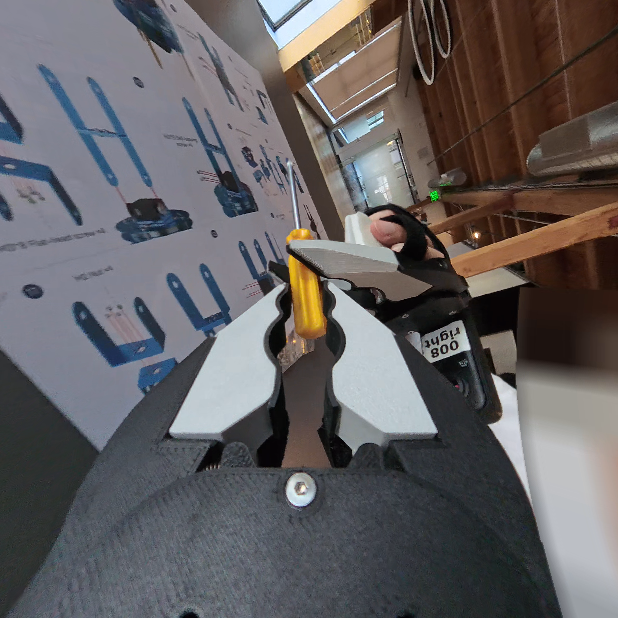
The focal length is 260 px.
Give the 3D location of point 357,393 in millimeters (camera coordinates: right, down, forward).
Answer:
(14, 24, 74)

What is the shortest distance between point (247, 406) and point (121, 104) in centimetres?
16.6

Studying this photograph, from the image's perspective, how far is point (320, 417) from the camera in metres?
0.24

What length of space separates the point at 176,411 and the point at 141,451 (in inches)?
0.44

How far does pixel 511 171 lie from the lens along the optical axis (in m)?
4.52

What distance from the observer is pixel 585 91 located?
2429 millimetres

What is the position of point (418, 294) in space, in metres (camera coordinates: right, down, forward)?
(0.078, -0.010, 0.184)

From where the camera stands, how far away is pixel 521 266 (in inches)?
180.76

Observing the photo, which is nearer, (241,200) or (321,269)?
(321,269)

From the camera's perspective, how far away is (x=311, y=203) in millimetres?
432

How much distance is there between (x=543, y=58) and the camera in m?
3.13

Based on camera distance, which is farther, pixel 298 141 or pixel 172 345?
pixel 298 141

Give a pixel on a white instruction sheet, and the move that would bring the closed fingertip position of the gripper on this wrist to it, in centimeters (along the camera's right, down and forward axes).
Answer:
(100, 167), offset (-9.4, -5.0, -3.5)

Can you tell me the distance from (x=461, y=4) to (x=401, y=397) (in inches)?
247.29

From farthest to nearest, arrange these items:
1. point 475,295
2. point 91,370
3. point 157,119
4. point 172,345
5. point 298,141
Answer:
point 475,295 > point 298,141 > point 157,119 > point 172,345 > point 91,370

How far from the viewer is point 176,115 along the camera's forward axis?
163mm

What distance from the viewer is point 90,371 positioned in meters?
0.10

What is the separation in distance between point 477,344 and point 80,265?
24.8 cm

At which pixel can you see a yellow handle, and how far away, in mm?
[306, 301], 142 mm

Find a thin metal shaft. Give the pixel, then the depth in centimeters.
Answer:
[293,194], 17.5 centimeters
